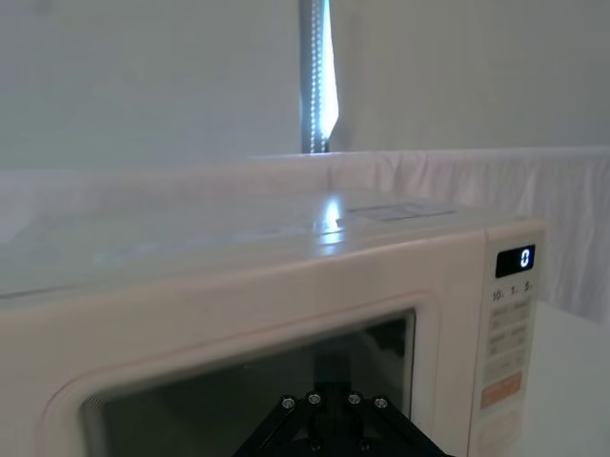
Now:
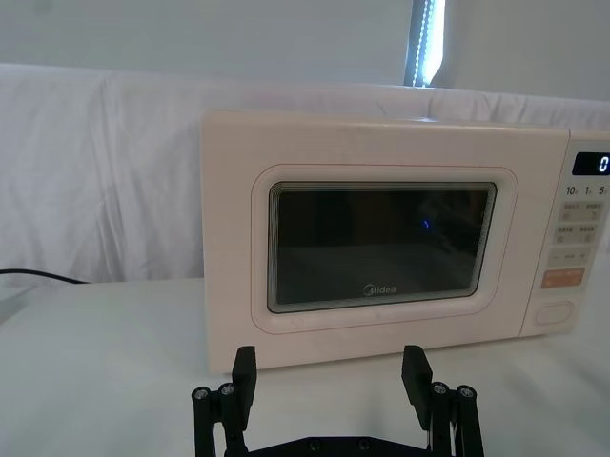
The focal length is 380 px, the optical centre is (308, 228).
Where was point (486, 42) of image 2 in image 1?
[379, 94]
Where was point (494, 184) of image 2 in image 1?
[412, 309]
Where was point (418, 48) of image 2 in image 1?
[312, 104]
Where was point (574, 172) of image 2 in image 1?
[497, 275]
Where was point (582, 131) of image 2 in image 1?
[499, 228]
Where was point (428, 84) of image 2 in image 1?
[326, 142]
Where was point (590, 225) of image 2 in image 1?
[521, 325]
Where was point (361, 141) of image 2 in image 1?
[220, 307]
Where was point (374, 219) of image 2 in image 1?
[259, 396]
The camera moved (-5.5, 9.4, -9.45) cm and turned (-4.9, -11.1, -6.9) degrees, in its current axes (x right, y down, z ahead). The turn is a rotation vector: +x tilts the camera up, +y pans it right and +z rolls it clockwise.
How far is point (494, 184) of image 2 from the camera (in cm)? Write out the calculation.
In image 1: (412, 309)
Lens distortion: small
With the camera's turn undone = (412, 309) rotated by (4.9, 11.1, 6.9) degrees = (484, 297)
Parallax in y = 297 - 184 = 113 px
Pixels from centre = 297 - 228 = 69 px
Depth = (focal length * move down - pixels from centre * move ahead) / parallax = (380 * 9.4 - 69 * (-9.45)) / 113 = (3572 - (-652.05)) / 113 = 4224.05 / 113 = 37.4 cm
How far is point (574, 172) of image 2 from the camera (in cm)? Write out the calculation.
In image 1: (497, 275)
Lens distortion: small
With the camera's turn undone = (497, 275) rotated by (4.9, 11.1, 6.9) degrees = (591, 276)
Parallax in y = 276 - 172 = 104 px
Pixels from centre = 276 - 228 = 48 px
Depth = (focal length * move down - pixels from centre * move ahead) / parallax = (380 * 9.4 - 48 * (-9.45)) / 104 = (3572 - (-453.6)) / 104 = 4025.6 / 104 = 38.7 cm
